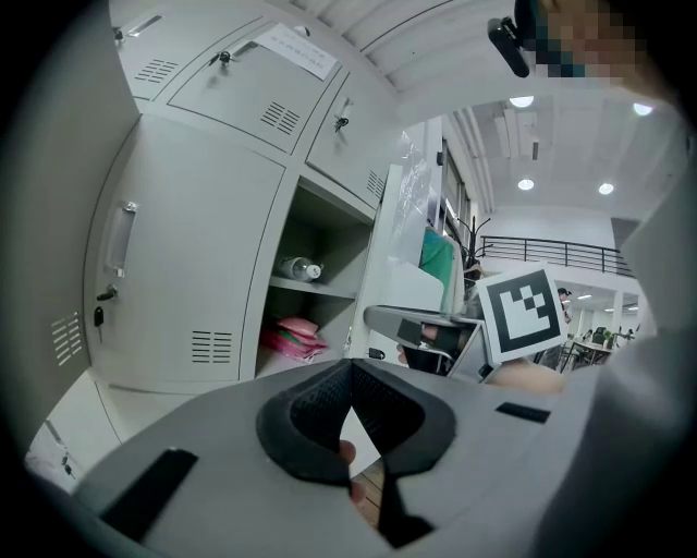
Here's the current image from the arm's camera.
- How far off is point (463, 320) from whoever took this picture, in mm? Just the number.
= 113
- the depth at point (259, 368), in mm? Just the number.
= 315
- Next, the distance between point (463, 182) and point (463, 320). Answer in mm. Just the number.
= 6131
